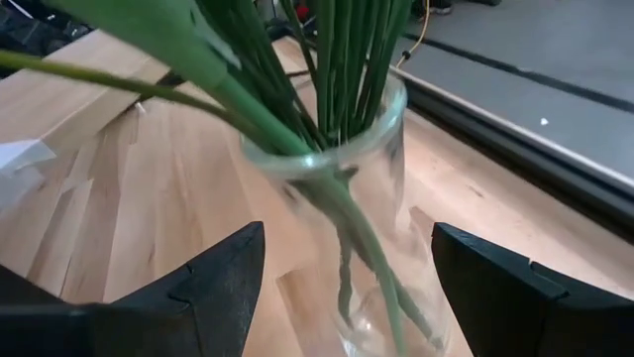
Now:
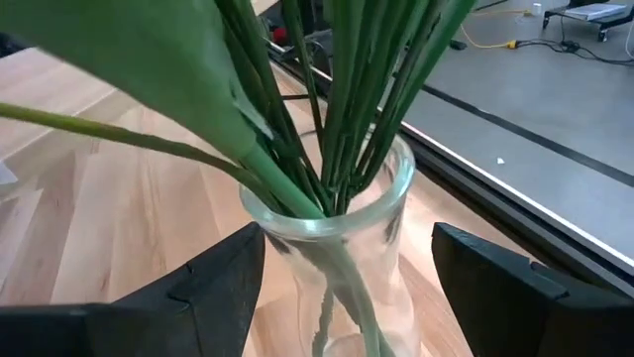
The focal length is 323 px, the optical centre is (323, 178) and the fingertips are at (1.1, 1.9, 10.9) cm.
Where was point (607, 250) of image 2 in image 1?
out of view
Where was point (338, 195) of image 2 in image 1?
[339, 141]
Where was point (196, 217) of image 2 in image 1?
[228, 194]
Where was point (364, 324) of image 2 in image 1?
[378, 272]
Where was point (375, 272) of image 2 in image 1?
[381, 211]
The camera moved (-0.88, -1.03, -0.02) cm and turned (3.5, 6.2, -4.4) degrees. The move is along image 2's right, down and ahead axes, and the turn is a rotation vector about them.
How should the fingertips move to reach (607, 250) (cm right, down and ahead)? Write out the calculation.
In image 1: out of view, so can't triangulate
Estimated depth ≈ 18.9 cm
Right of the camera ≈ 16.9 cm
Down from the camera ≈ 4.3 cm
Offset = (right, down, depth) − fingertips = (16.9, 4.3, 18.9) − (1.1, 1.9, 10.9) = (15.8, 2.4, 8.0) cm
Is that point where the fingertips would close? no
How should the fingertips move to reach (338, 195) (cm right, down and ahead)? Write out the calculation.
In image 1: (339, 141)
Lens distortion: small
Without the rotation = (339, 141) rotated by (-3.5, -6.2, 4.4) degrees = (306, 161)
Shift in y = 161 − 195 = -34 px
Pixels from centre = 161 − 178 = -17 px
Depth = (focal length × move down − pixels from centre × move ahead) / shift = (323 × (-1.03) − (-17) × (-0.02)) / (-34) = (-332.69 − 0.34) / (-34) = -333.03 / (-34) = 9.8 cm
Right of the camera = (x − centre x) × depth / focal length = (338 − 323) × 9.8 / 323 = 0.5 cm
Down from the camera = (y − centre y) × depth / focal length = (195 − 178) × 9.8 / 323 = 0.5 cm
Offset = (right, down, depth) − fingertips = (0.5, 0.5, 9.8) − (1.1, 1.9, 10.9) = (-0.6, -1.4, -1.1) cm
Is that point where the fingertips would close? maybe
